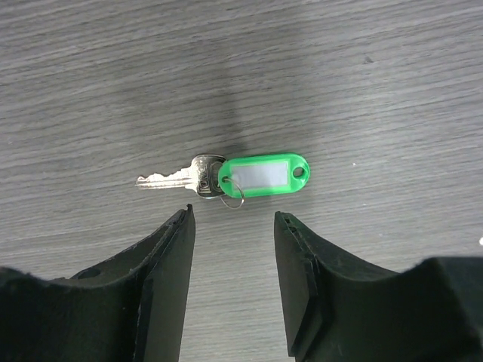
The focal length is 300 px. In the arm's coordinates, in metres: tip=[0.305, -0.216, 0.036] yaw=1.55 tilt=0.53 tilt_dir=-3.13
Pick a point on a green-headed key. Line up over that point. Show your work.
Green-headed key: pixel (267, 175)
Going straight down, the gripper lands at: (236, 202)
Offset right in the image ≈ 0.017 m
Offset up in the image ≈ 0.018 m
Image right, in the arm's axes = (cos(yaw), sin(yaw)) = (cos(1.55), sin(1.55)) = (0.021, 1.000)
Image up, in the arm's axes = (-sin(yaw), cos(yaw)) = (-1.000, 0.021)
Move = offset right × image right + offset up × image up = 0.017 × (0.021, 1.000) + 0.018 × (-1.000, 0.021) = (-0.018, 0.017) m
New position = tip + move = (0.305, -0.216) + (-0.018, 0.017) = (0.287, -0.199) m
Distance to move = √((-0.018)² + 0.017²) = 0.025 m
Lined up before moving (within 0.02 m)? 0.025 ≥ 0.02, so no
